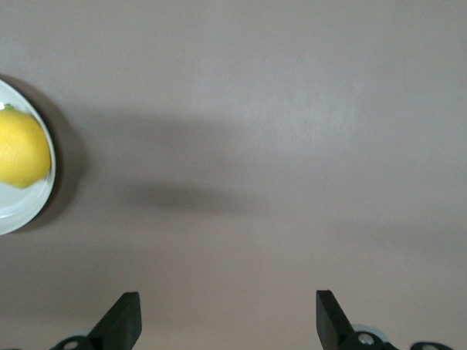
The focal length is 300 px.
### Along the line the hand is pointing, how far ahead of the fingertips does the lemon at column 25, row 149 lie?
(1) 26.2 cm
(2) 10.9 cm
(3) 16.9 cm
(3) 16.9 cm

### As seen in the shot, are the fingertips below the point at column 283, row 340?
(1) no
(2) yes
(1) no

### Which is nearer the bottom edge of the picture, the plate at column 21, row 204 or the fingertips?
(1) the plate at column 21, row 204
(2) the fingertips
(2) the fingertips

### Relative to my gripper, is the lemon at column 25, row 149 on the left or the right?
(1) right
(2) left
(2) left

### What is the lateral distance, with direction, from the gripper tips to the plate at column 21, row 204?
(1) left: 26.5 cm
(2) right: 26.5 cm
(1) left: 26.5 cm

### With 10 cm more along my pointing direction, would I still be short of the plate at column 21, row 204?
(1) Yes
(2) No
(1) Yes

